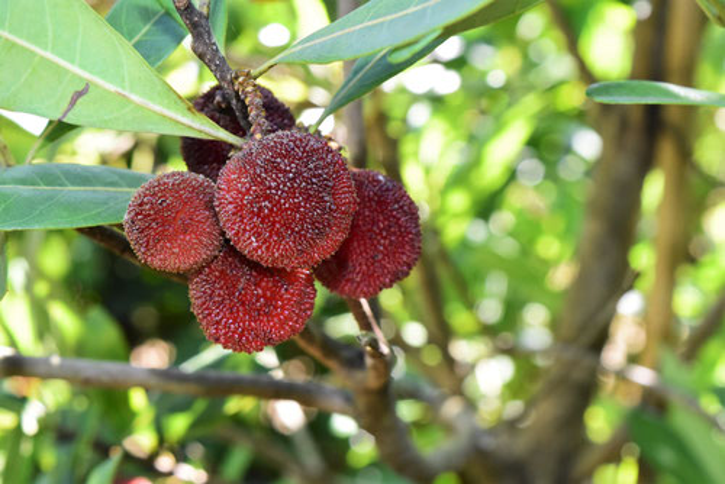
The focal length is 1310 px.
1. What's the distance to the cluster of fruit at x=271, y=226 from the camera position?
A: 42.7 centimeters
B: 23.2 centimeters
B
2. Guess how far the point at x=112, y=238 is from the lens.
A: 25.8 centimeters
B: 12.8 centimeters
A
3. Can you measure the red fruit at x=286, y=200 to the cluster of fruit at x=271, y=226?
0.5 centimeters
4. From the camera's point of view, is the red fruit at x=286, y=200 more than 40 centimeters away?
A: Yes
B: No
B
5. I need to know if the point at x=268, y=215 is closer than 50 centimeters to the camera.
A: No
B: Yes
B
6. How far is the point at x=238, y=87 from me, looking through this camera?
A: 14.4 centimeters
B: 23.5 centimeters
B
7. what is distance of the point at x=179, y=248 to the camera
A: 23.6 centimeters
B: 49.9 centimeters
A
